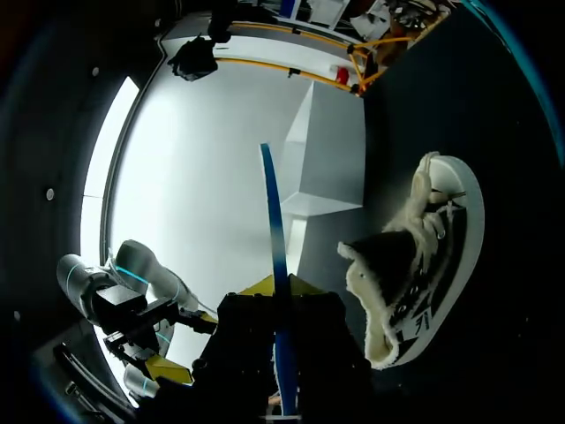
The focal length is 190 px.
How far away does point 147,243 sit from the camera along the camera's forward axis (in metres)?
1.389

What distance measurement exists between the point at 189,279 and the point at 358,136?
1667 mm

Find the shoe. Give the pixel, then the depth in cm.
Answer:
[415,266], 11.6 cm

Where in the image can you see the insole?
(275, 239)

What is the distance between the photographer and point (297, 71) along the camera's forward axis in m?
1.059

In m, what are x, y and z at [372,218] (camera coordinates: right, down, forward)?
(0.169, 0.018, 0.318)

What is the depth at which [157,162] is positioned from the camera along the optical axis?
1.424 meters

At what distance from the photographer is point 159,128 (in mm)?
1429

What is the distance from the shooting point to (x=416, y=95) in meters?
0.207

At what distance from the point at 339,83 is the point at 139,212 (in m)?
2.053

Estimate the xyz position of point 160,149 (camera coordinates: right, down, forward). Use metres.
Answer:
(-1.156, -0.563, 1.429)

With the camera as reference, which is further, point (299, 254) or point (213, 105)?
point (213, 105)

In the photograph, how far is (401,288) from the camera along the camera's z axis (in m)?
0.113

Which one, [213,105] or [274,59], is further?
[274,59]

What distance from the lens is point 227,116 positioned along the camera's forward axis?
153.8cm

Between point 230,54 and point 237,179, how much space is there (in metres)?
1.583

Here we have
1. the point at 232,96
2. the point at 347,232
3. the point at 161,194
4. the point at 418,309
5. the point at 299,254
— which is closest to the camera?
the point at 418,309

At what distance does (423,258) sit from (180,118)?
6.468 feet

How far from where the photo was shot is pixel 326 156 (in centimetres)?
35.3
